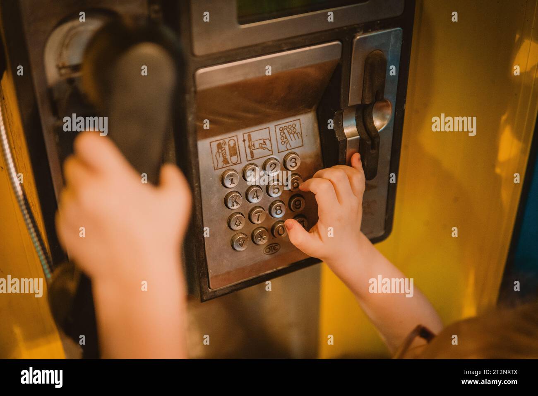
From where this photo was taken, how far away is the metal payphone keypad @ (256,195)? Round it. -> approx. 57 centimetres
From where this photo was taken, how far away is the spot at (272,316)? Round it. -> approx. 72 centimetres
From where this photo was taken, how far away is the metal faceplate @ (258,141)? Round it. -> approx. 56 centimetres
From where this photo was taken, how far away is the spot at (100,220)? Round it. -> approx. 53 centimetres
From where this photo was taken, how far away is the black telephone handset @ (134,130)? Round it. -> approx. 51 centimetres
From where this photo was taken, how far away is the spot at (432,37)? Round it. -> approx. 63 centimetres
